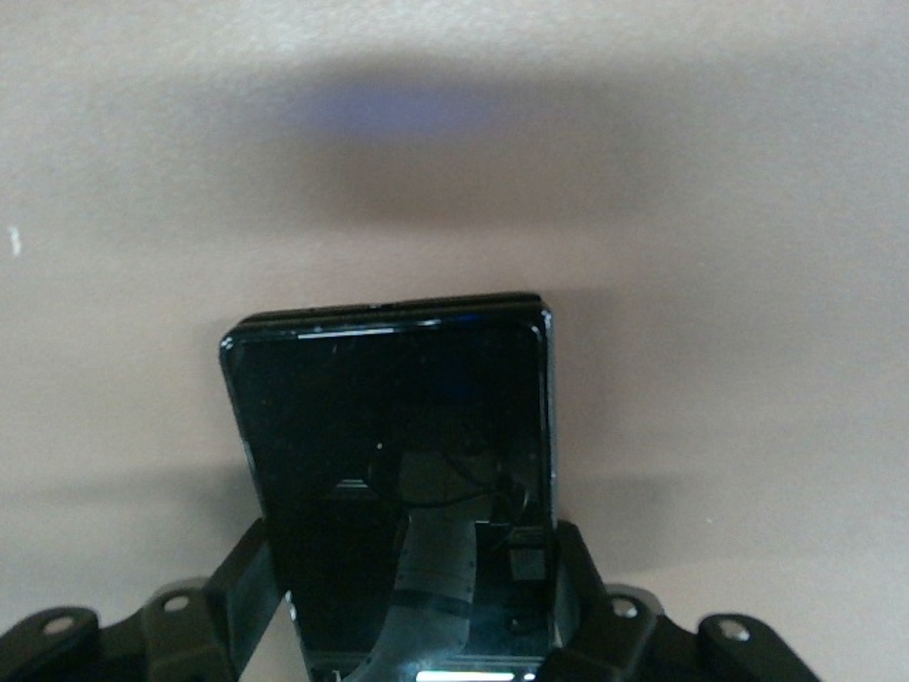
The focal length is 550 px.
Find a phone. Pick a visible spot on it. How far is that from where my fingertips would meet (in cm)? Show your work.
Where the fingertips would meet: at (421, 543), depth: about 16.4 cm
Phone: at (395, 419), depth: about 12.3 cm
Ahead = object depth - fingertip depth = 12.3 - 16.4 = -4.1 cm
Right of the fingertips: about -0.3 cm
Down from the fingertips: about -4.3 cm
Distance = sqrt(ahead^2 + right^2 + down^2) = sqrt((-4.1)^2 + (-0.3)^2 + (-4.3)^2) = 5.9 cm
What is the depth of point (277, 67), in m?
0.10
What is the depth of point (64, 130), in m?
0.11
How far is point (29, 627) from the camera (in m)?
0.10
